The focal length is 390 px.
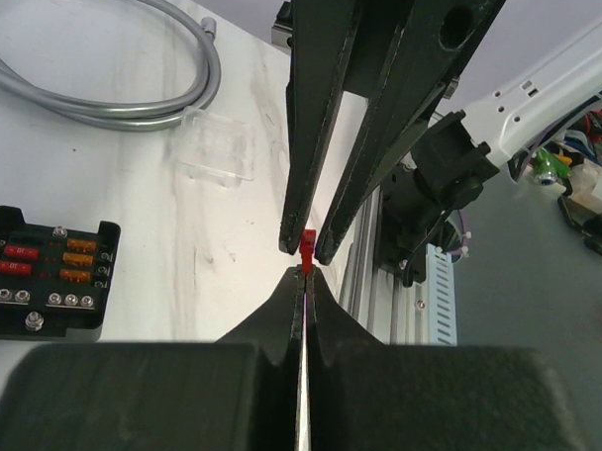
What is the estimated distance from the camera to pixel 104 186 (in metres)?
0.358

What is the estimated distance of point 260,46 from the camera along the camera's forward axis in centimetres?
59.7

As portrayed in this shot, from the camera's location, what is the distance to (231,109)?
1.613 feet

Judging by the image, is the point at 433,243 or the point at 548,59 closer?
the point at 548,59

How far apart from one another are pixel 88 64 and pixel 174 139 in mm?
130

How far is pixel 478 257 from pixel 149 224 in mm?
447

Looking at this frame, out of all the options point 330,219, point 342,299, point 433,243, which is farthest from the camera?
point 433,243

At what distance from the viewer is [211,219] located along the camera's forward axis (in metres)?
0.389

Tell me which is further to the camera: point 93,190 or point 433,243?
point 433,243

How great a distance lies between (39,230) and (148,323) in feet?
0.351

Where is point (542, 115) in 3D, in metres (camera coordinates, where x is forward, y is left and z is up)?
(0.360, -0.228, 0.104)

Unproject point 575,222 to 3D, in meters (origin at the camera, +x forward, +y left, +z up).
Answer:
(0.745, -0.538, 0.007)

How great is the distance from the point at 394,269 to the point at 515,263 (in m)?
0.264

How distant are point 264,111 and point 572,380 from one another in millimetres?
546

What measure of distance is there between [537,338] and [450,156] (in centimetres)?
30.1

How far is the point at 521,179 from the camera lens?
758 millimetres

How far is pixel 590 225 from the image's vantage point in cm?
75.2

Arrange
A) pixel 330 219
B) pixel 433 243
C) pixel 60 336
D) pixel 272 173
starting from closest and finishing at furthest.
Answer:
1. pixel 330 219
2. pixel 60 336
3. pixel 272 173
4. pixel 433 243

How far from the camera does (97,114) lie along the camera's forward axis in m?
0.375

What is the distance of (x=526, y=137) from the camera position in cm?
37.6

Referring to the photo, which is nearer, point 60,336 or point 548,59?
point 60,336

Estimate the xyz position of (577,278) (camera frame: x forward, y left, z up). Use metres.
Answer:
(0.654, -0.476, -0.091)

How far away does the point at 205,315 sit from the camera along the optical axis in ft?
1.091
